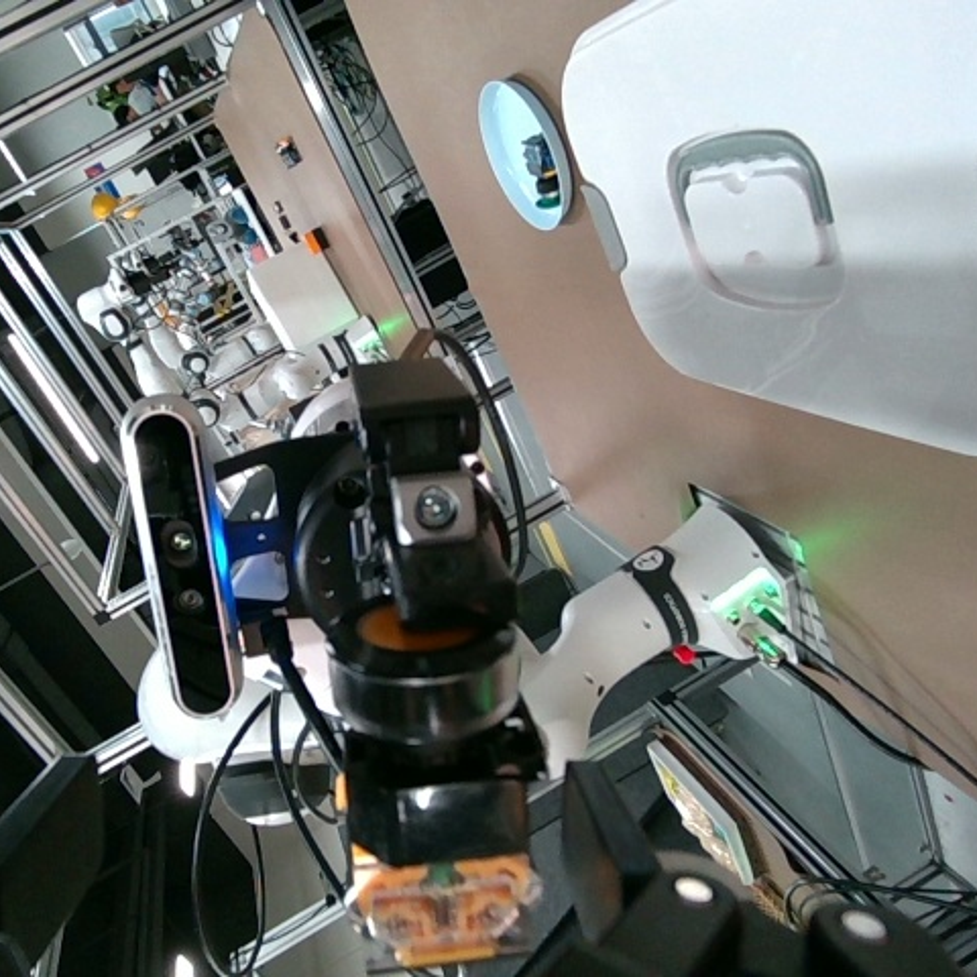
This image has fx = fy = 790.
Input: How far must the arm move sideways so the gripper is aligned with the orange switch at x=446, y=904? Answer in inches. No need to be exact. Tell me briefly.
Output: Approximately 1 inch right.
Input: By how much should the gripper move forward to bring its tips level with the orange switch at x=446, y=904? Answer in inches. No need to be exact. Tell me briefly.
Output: The orange switch at x=446, y=904: 1 inch.
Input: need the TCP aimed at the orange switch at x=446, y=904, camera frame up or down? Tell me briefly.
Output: Down from the camera's view.
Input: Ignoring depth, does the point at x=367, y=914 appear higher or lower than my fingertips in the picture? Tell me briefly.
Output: In the picture, the point at x=367, y=914 appears lower than the fingertips.
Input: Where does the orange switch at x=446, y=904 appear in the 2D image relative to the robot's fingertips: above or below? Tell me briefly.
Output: In the 2D image, the orange switch at x=446, y=904 is below the robot's fingertips.
